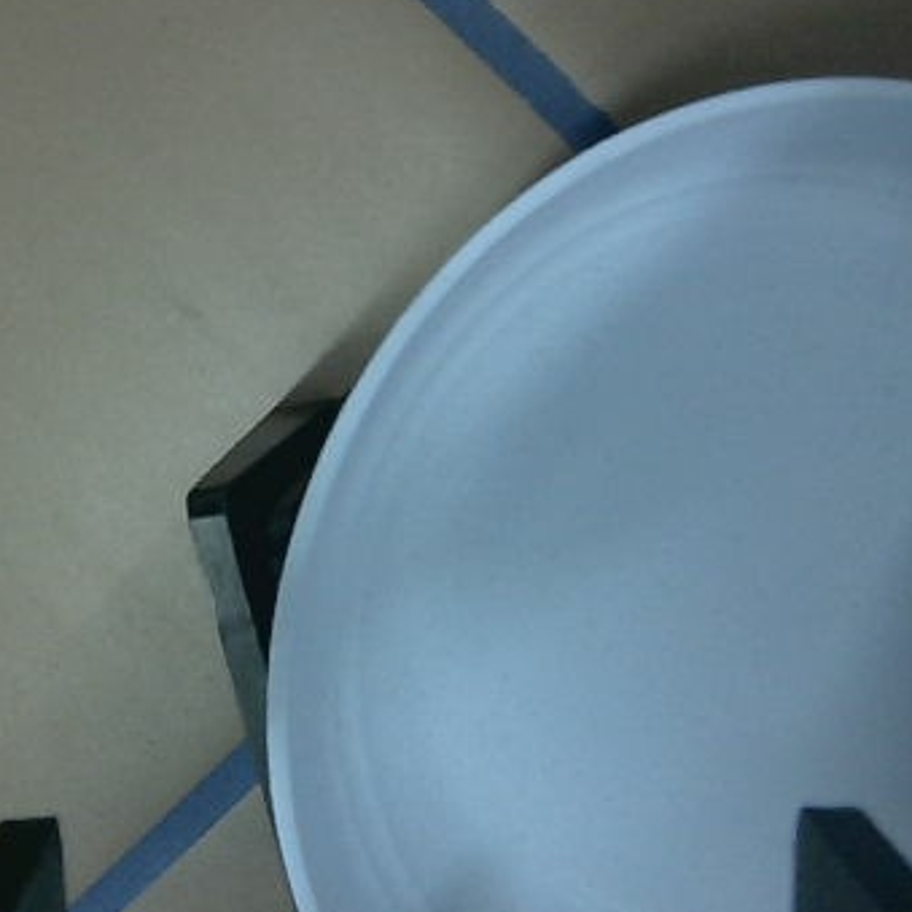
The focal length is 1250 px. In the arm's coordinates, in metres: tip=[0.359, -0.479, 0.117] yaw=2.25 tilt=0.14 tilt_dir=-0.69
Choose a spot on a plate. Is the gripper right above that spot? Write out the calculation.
Plate: at (743, 499)
Going straight down, the gripper lands at: (449, 640)
Gap right in the image ≈ 0.057 m
Gap up in the image ≈ 0.023 m
Image right, in the arm's axes = (cos(yaw), sin(yaw)) = (cos(2.25), sin(2.25)) = (-0.628, 0.778)
Image up, in the arm's axes = (-sin(yaw), cos(yaw)) = (-0.778, -0.628)
Move = gap right × image right + gap up × image up = 0.057 × (-0.628, 0.778) + 0.023 × (-0.778, -0.628) = (-0.054, 0.030) m
Target = tip + move = (0.359, -0.479) + (-0.054, 0.030) = (0.305, -0.449) m
Length of the move = √((-0.054)² + 0.030²) = 0.062 m
Lined up (within 0.02 m)? 0.062 ≥ 0.02, so no
